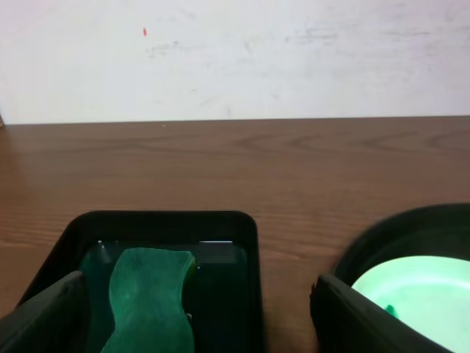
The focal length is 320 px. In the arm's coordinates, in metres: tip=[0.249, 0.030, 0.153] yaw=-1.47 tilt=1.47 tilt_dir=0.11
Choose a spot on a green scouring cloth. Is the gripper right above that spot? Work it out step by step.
Green scouring cloth: at (152, 270)
Where the gripper would land: below the picture
Error right in the picture ≈ -0.051 m
Error up in the picture ≈ 0.127 m
Picture right, in the arm's axes = (cos(yaw), sin(yaw)) = (cos(-1.47), sin(-1.47)) = (0.101, -0.995)
Picture up, in the arm's axes = (-sin(yaw), cos(yaw)) = (0.995, 0.101)
Move = error right · picture right + error up · picture up = -0.051 · (0.101, -0.995) + 0.127 · (0.995, 0.101) = (0.121, 0.064) m
Goal = tip + move = (0.249, 0.030) + (0.121, 0.064) = (0.370, 0.094) m
Length of the move = √(0.121² + 0.064²) = 0.137 m
Lined up (within 0.02 m)? 0.137 ≥ 0.02, so no
